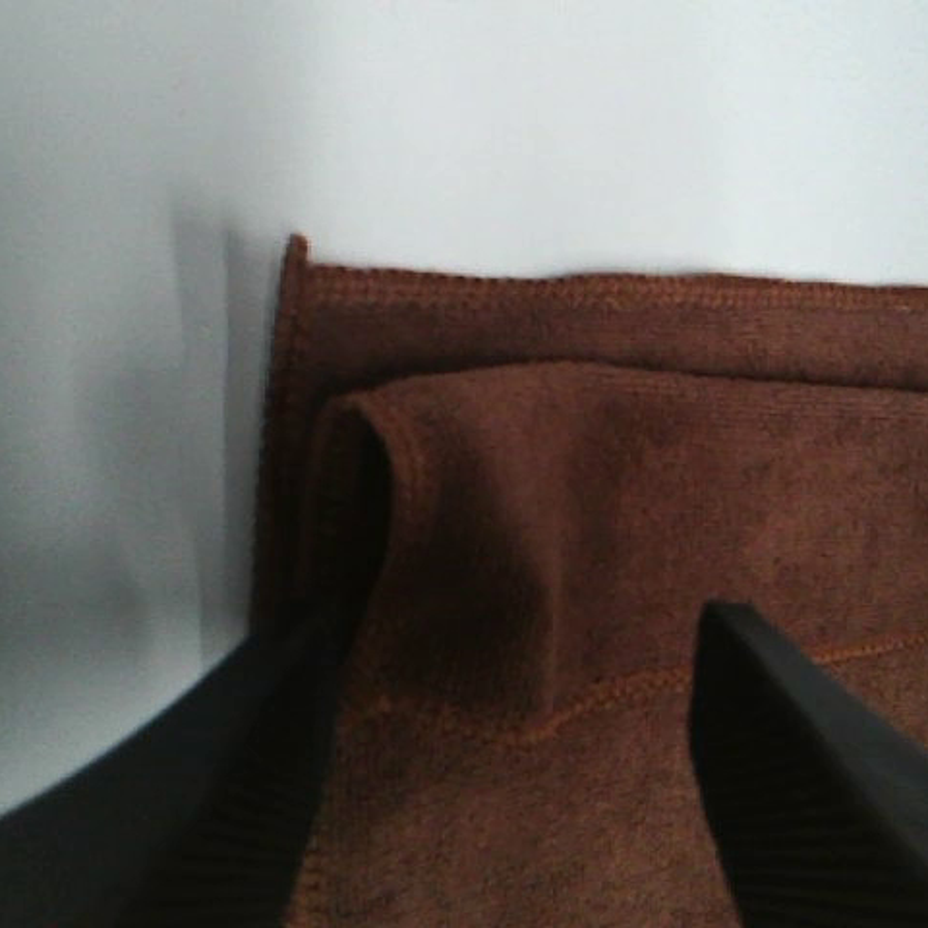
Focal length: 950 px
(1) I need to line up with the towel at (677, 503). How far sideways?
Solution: My estimate is 3.0cm to the right.
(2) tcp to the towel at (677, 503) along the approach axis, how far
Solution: About 5.5cm, forward only.
